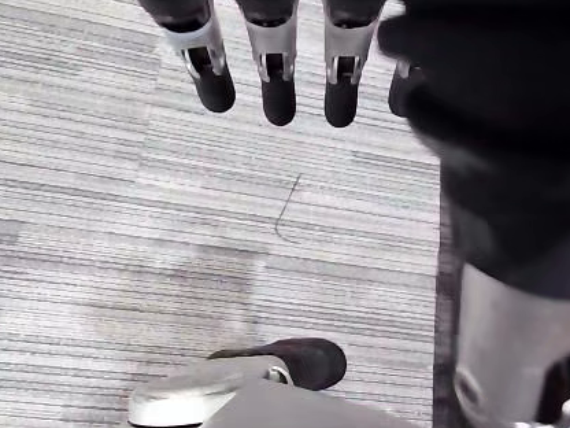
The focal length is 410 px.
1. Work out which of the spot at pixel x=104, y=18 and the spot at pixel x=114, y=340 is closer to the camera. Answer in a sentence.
Between the spot at pixel x=104, y=18 and the spot at pixel x=114, y=340, the one closer to the camera is the spot at pixel x=114, y=340.
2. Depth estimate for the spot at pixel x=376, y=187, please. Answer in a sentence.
The distance between the lens and the spot at pixel x=376, y=187 is 62 cm.
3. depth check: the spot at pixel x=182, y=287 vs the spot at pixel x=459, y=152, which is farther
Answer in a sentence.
Between the spot at pixel x=182, y=287 and the spot at pixel x=459, y=152, the one lying at greater depth is the spot at pixel x=182, y=287.
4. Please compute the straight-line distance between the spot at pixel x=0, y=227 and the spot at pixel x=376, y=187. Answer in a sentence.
The distance of the spot at pixel x=0, y=227 from the spot at pixel x=376, y=187 is about 50 cm.
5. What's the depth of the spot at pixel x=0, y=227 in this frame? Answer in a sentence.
Seen from the camera, the spot at pixel x=0, y=227 lies at a depth of 56 cm.
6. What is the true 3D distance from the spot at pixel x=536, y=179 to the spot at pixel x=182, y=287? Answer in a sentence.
The 3D distance between the spot at pixel x=536, y=179 and the spot at pixel x=182, y=287 comes to 54 cm.
